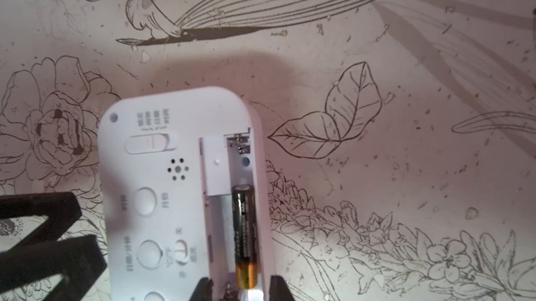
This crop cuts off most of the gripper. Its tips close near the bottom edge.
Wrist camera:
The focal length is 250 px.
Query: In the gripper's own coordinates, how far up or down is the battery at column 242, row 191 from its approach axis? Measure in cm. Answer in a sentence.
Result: You need 2.5 cm up.
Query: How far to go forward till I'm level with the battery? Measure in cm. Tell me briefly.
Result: 2.7 cm or so.
